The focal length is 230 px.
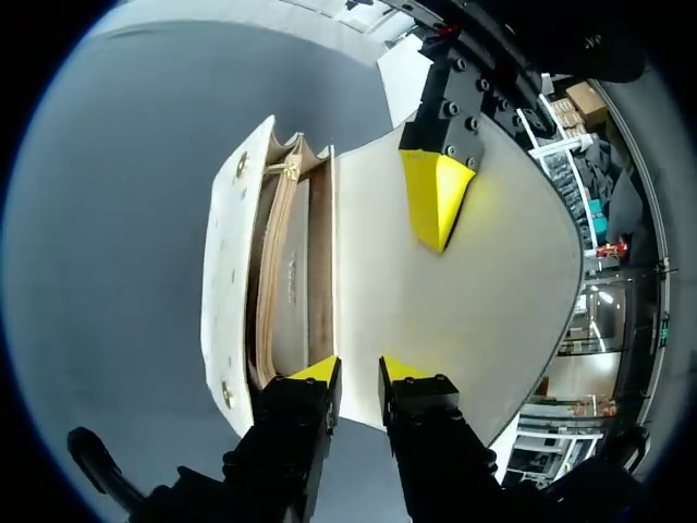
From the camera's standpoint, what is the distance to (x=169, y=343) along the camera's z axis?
6.28 inches

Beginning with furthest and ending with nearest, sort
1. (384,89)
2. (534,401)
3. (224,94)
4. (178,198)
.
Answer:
(534,401), (384,89), (224,94), (178,198)

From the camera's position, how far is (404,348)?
4.25 inches

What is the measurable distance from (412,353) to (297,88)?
16.05 inches

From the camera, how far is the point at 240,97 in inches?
8.79

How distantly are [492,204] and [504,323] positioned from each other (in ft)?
0.141

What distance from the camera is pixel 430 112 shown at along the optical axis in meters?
0.069

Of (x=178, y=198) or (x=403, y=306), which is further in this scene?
(x=178, y=198)

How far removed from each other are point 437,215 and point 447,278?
26 mm

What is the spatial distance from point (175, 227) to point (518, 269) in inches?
10.62

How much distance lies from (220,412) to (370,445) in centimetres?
23.8

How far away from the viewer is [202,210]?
196 millimetres

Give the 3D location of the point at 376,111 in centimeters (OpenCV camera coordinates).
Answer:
(3.3, -33.2, 39.9)

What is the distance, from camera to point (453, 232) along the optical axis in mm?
88

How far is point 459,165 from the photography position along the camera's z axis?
0.073 metres

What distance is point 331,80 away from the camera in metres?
0.334

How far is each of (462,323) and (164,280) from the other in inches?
9.66

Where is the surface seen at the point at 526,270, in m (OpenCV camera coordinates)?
(0.054, 0.000, 0.061)

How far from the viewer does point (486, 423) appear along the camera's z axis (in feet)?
0.211

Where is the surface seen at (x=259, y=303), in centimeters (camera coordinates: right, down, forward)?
(-4.9, 1.6, 10.4)

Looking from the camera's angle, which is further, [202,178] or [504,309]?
[202,178]

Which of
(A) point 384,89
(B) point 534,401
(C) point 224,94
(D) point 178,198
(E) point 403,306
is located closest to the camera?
(E) point 403,306
